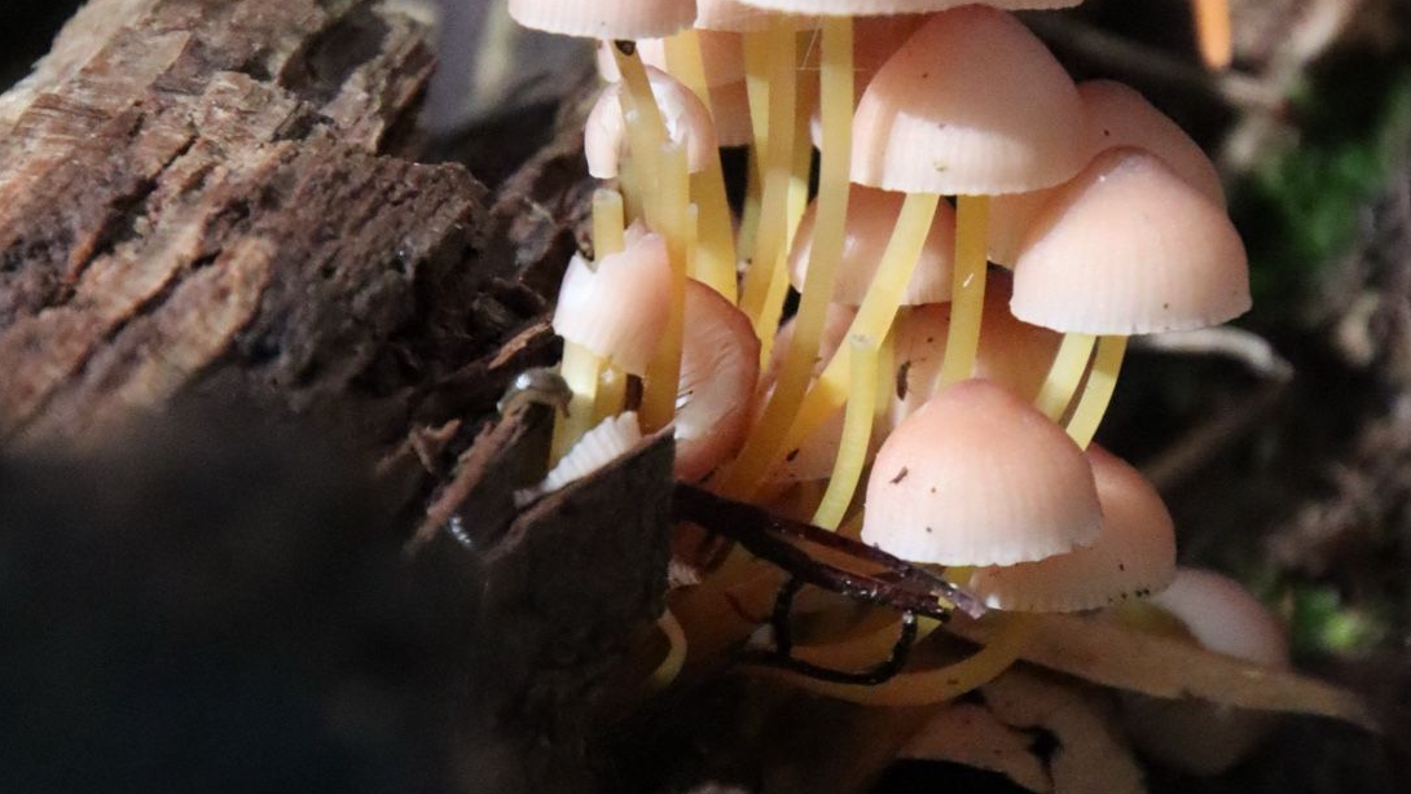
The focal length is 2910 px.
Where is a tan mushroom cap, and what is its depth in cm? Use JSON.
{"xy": [1130, 253], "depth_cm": 17.3}
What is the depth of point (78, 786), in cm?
12.5
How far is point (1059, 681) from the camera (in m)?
0.199
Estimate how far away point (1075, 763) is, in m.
0.193
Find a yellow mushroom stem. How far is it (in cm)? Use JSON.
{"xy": [817, 273], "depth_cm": 18.5}
